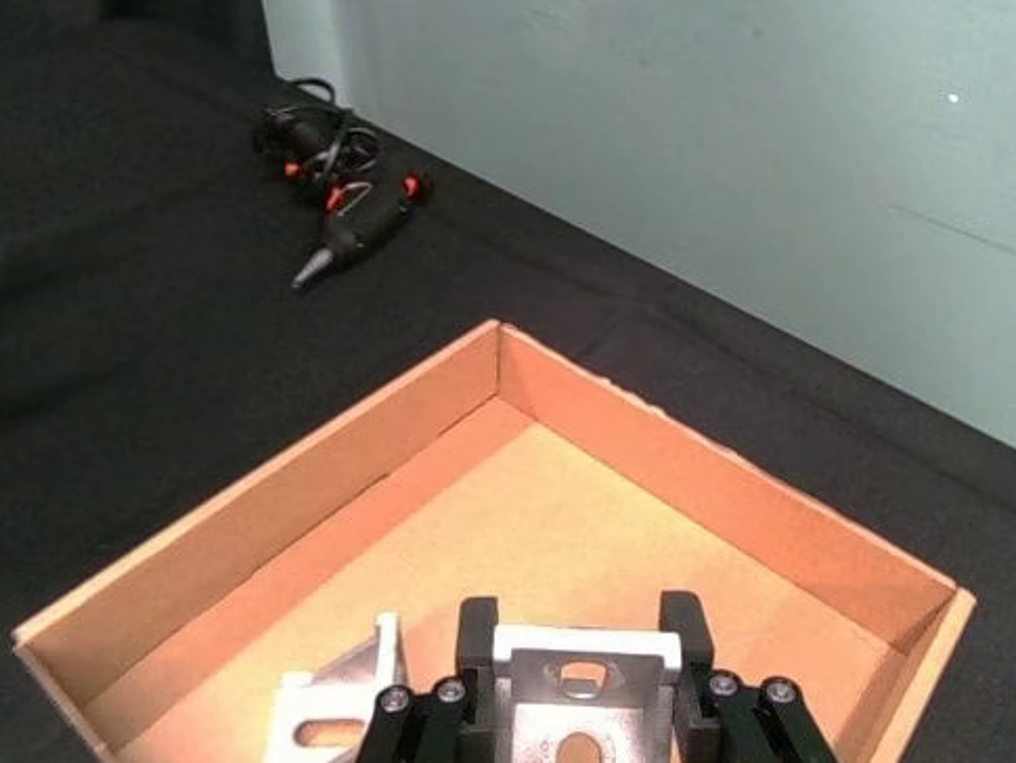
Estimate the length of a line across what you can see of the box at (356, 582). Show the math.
Real span ~ 26.0 cm
Opposite edges: (59, 599), (904, 552)
Apparent span = sqrt((904 - 59)**2 + (599 - 552)**2) = 846 px
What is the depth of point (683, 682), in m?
0.14
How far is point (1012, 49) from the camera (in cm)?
52.7
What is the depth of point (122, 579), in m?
0.24
